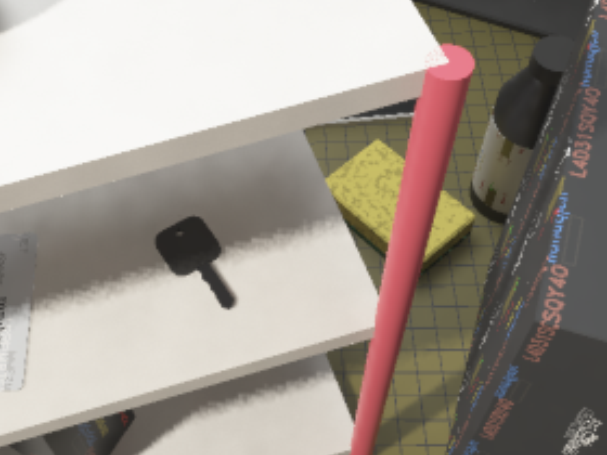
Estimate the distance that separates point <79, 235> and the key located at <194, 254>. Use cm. 6.2
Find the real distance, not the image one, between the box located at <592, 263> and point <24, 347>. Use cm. 25.1
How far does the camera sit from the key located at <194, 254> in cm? 44.1
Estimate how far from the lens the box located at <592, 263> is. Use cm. 35.1
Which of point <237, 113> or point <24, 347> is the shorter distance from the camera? point <237, 113>
